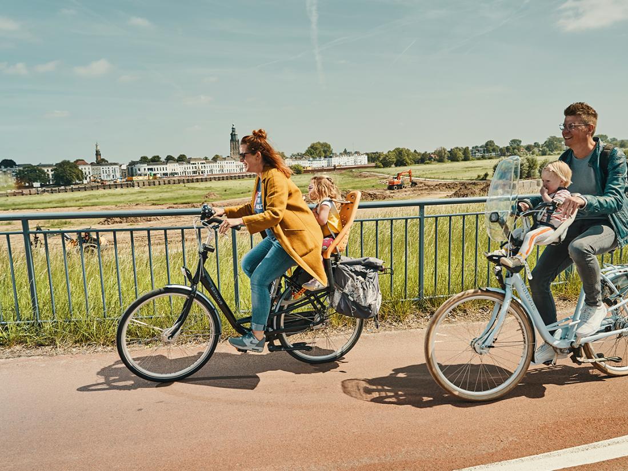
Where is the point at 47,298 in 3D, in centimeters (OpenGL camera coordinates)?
(-297, -70, -584)

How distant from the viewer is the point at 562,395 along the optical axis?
3.89 metres

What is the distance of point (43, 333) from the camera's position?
17.4 feet

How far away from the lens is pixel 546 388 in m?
4.01

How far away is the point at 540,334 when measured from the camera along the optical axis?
3.90 meters

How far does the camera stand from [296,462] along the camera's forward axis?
3084 millimetres

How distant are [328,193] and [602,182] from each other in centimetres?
215

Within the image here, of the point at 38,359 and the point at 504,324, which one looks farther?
the point at 38,359

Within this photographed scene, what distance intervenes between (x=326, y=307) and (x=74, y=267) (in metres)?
4.44

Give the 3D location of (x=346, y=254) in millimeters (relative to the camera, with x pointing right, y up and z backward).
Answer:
(394, -236, -6461)

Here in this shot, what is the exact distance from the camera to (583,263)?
3.81m

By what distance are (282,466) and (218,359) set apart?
1925mm

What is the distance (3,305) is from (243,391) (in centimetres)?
331

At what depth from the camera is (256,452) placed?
3205mm

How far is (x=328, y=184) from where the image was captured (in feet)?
15.4

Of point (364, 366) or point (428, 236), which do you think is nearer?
point (364, 366)

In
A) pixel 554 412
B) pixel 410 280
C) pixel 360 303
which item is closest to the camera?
pixel 554 412

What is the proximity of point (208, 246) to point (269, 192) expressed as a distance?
2.25 feet

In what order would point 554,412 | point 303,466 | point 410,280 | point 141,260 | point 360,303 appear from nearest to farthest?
point 303,466
point 554,412
point 360,303
point 410,280
point 141,260

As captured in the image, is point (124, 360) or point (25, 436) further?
point (124, 360)

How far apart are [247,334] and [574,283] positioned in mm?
4483

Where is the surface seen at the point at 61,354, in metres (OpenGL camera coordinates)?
(-2.44, -1.15, -5.06)

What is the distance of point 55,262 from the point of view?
23.4ft
